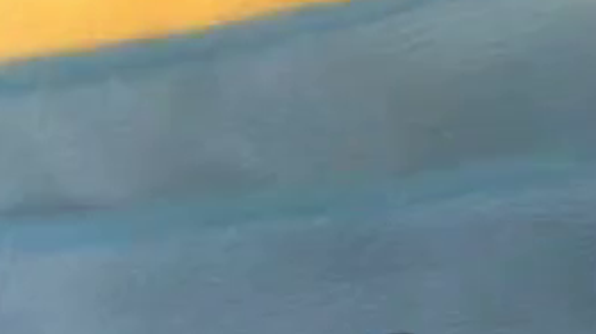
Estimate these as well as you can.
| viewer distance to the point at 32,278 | 13 cm |
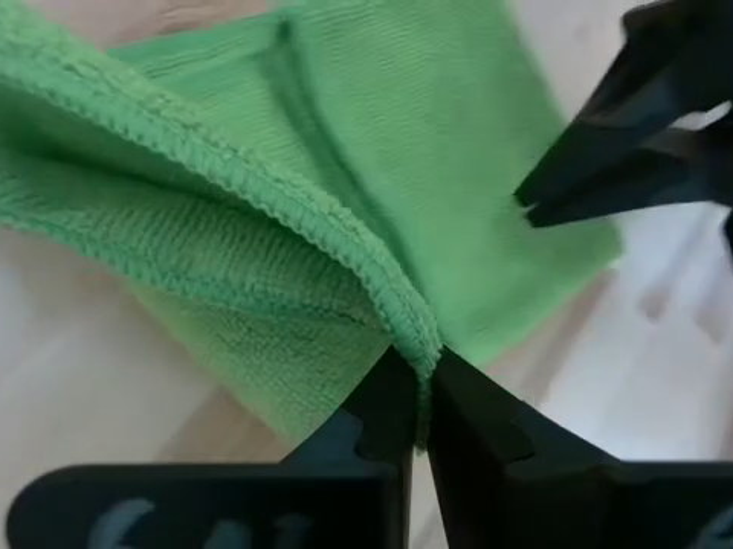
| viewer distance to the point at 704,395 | 26 cm |
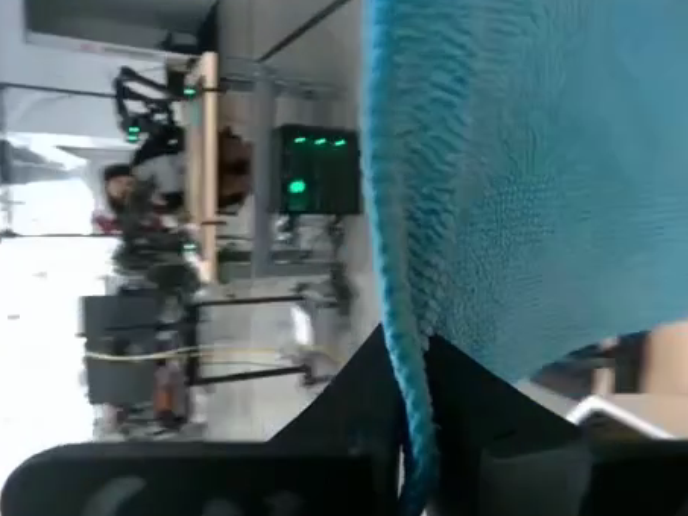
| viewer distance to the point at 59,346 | 411 cm |
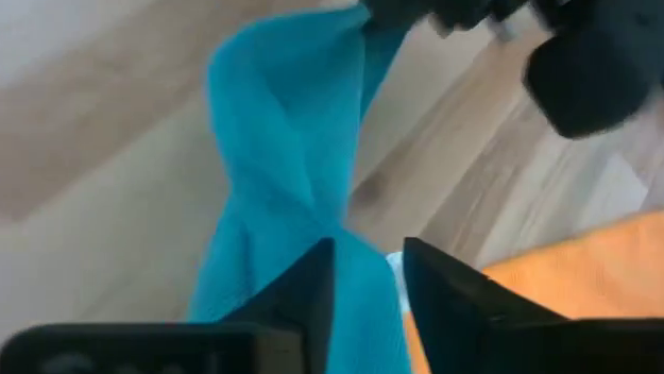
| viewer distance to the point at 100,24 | 16 cm |
